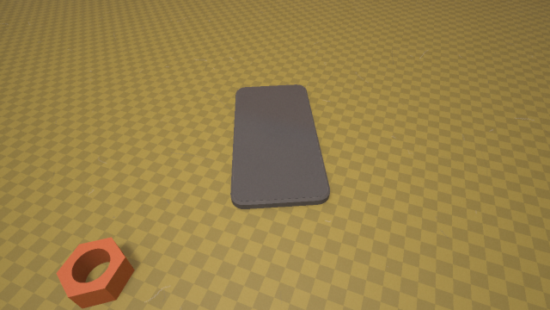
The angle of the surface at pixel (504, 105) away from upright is 90°.
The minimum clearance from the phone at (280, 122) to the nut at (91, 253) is 7 cm.
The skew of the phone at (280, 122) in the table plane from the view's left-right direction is 87°.
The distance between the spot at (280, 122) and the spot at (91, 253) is 17 cm.
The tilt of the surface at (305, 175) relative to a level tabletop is 0°.
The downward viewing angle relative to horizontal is 45°.
